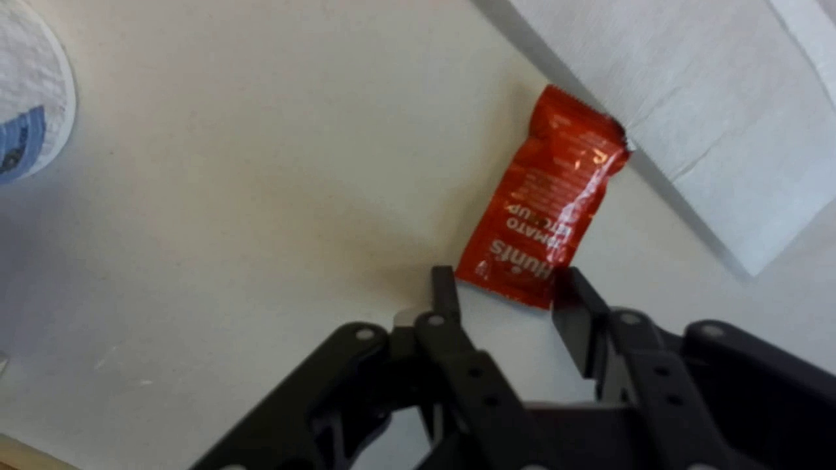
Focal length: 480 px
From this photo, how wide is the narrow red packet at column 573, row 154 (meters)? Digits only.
0.033
